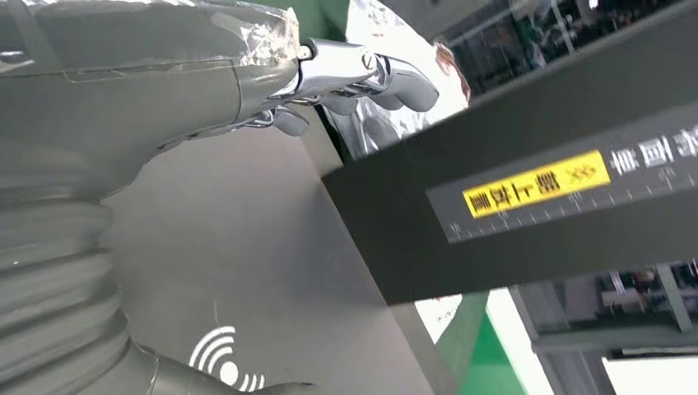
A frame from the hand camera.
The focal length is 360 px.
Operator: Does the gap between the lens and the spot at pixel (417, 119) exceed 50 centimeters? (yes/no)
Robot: No
